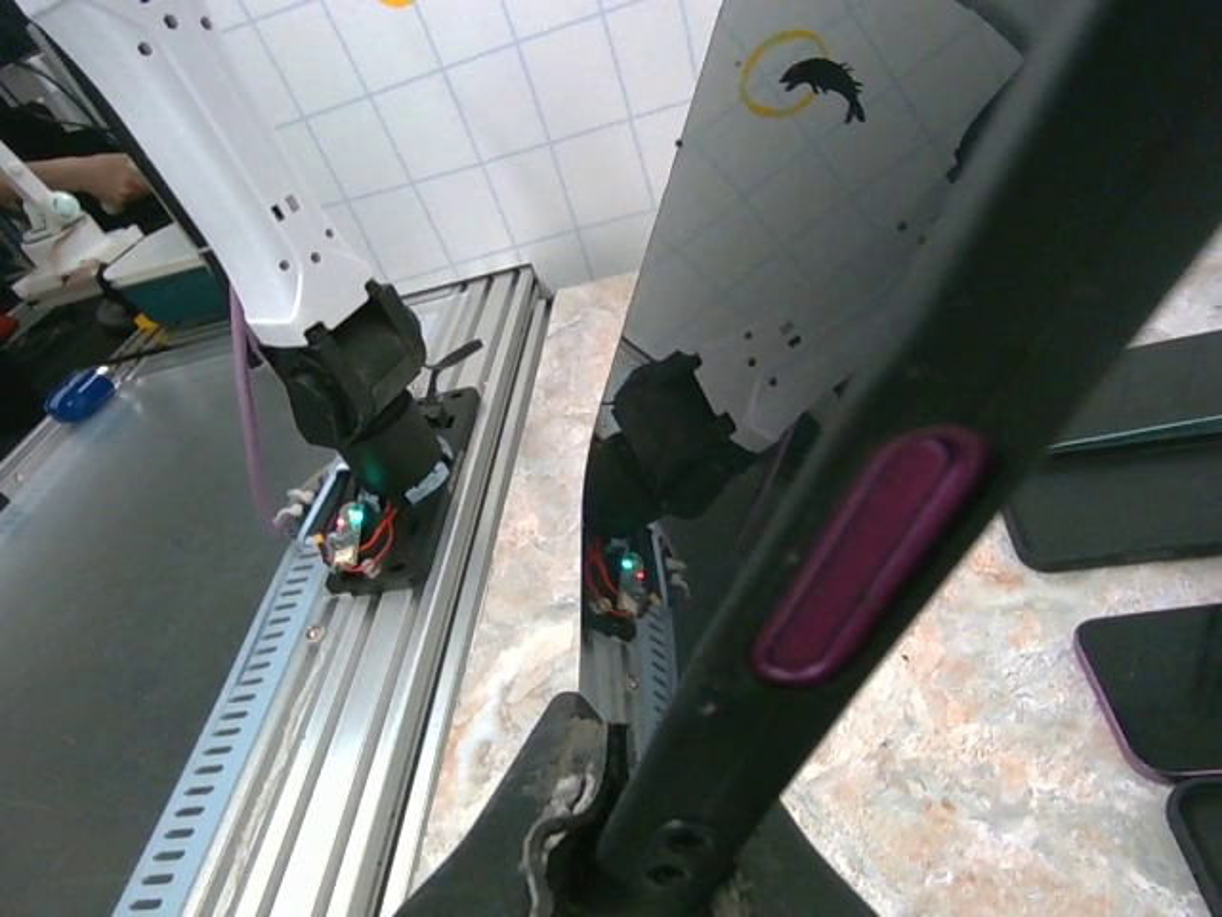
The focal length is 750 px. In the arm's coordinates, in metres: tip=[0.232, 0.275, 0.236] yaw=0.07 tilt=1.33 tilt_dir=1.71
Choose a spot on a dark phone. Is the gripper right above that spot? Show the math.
Dark phone: at (1152, 663)
Going straight down, the gripper lands: below the image
Gap right in the image ≈ 0.159 m
Gap up in the image ≈ 0.127 m
Image right, in the arm's axes = (cos(yaw), sin(yaw)) = (cos(0.07), sin(0.07)) = (0.998, 0.070)
Image up, in the arm's axes = (-sin(yaw), cos(yaw)) = (-0.070, 0.998)
Move = gap right × image right + gap up × image up = 0.159 × (0.998, 0.070) + 0.127 × (-0.070, 0.998) = (0.150, 0.138) m
Goal = tip + move = (0.232, 0.275) + (0.150, 0.138) = (0.382, 0.413) m
Length of the move = √(0.150² + 0.138²) = 0.204 m
Lined up (within 0.02 m)? 0.204 ≥ 0.02, so no
